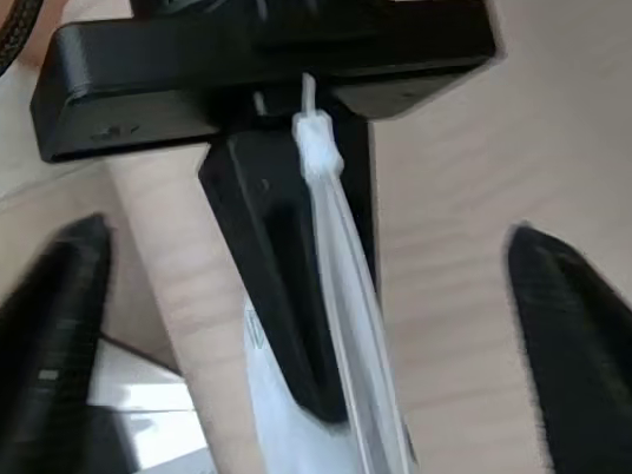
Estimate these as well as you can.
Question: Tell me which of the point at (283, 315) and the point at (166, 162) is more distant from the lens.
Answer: the point at (166, 162)

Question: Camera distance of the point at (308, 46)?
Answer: 164 mm

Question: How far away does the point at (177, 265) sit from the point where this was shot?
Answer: 323 mm

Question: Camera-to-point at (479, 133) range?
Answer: 335 mm

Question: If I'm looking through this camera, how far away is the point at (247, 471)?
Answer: 292 mm

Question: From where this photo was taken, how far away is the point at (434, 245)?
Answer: 318 mm

